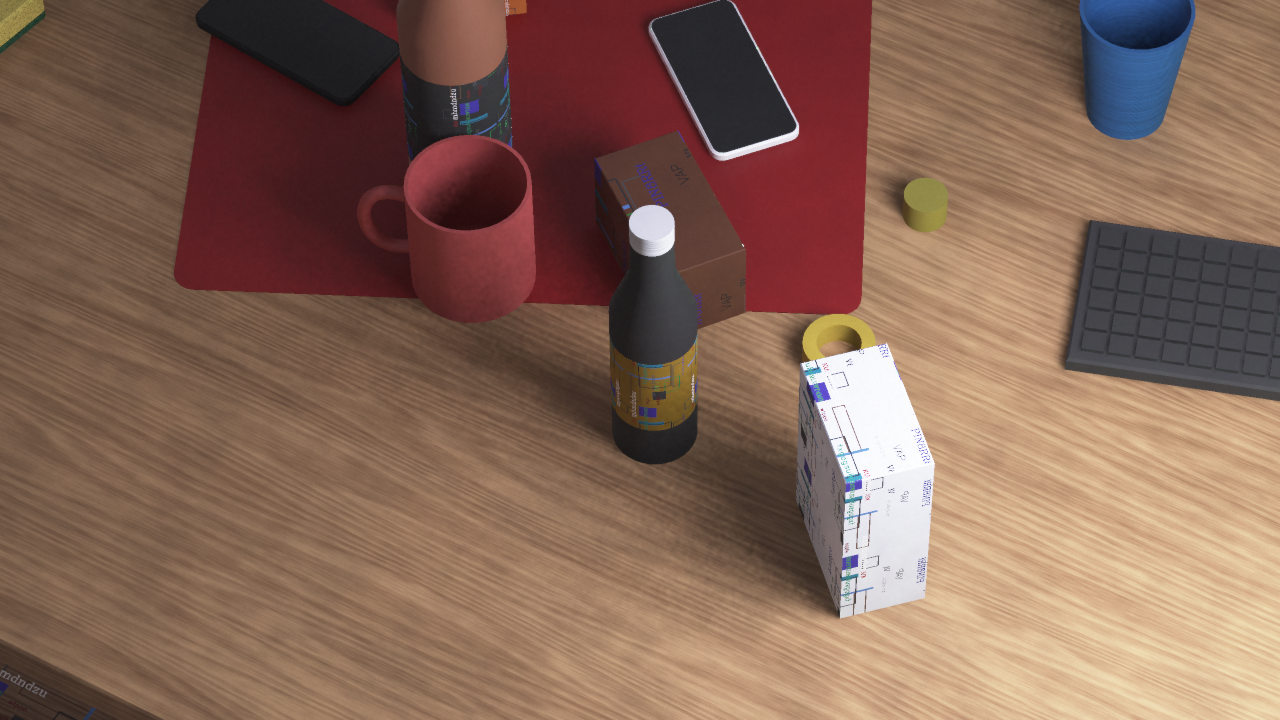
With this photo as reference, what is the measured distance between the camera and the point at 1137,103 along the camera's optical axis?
3140 mm

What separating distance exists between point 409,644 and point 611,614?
0.139 metres

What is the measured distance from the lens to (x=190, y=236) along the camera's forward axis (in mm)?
3136

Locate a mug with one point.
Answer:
[464, 227]

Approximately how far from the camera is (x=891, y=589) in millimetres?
2918

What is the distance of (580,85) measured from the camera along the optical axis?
10.560 ft

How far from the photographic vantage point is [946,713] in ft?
9.458

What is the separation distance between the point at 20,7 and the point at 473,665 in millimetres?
671

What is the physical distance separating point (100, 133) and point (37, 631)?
1.447 feet

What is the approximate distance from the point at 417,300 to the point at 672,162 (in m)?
0.209

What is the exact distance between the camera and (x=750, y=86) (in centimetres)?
320.5

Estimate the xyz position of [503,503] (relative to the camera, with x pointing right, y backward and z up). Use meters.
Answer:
(-0.095, -2.990, -0.099)

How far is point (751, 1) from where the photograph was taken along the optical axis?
10.719 feet

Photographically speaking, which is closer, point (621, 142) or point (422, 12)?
point (422, 12)

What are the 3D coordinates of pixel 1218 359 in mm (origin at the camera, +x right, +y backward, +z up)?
(407, -3037, 0)

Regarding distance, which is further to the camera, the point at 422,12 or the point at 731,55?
the point at 731,55

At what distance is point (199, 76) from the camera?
127.13 inches
